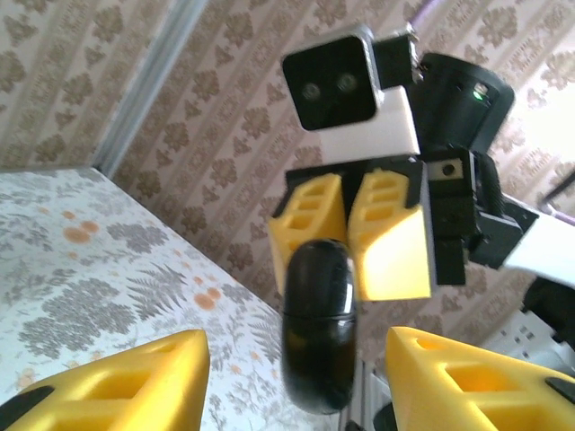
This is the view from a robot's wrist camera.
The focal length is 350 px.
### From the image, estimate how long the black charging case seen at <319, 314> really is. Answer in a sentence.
I'd say 4.5 cm.

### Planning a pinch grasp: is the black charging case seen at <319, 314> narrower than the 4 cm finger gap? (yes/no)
Yes.

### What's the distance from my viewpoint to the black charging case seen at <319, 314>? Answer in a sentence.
The camera is 8.6 cm from the black charging case seen at <319, 314>.

